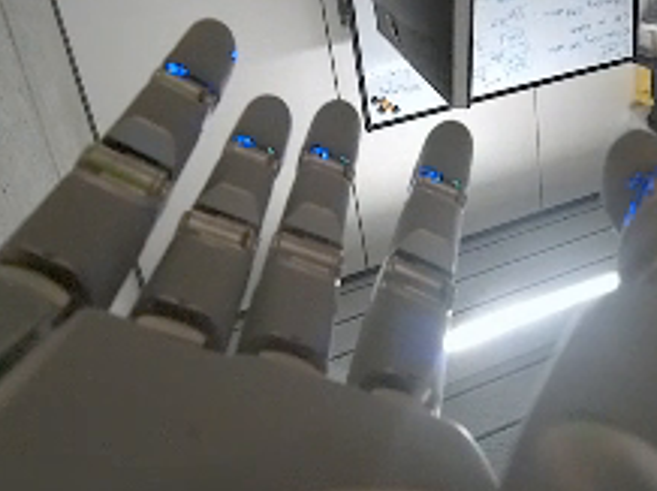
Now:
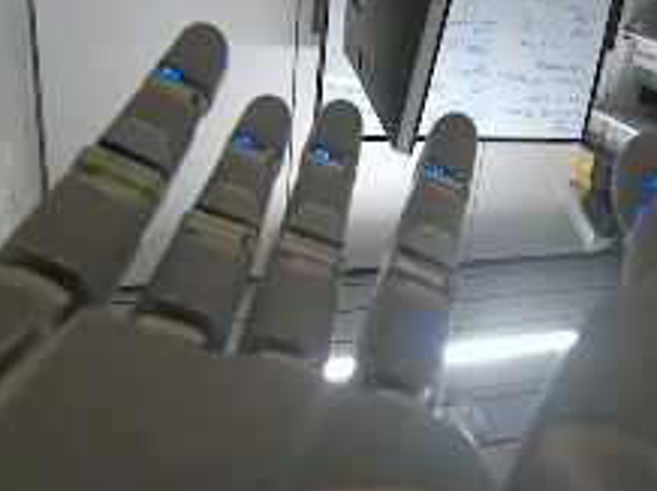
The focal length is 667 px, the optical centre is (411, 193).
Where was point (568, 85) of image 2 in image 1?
[608, 6]
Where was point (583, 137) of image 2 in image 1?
[634, 54]
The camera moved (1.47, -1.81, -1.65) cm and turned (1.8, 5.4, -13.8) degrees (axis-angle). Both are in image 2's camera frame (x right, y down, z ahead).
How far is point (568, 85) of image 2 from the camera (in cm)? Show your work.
In image 1: (608, 6)
Lens distortion: small, but non-square pixels can throw off triangulation
Estimated depth ≈ 277.1 cm
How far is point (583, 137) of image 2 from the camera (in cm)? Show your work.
In image 1: (634, 54)
Lens distortion: small, but non-square pixels can throw off triangulation
Estimated depth ≈ 291.6 cm
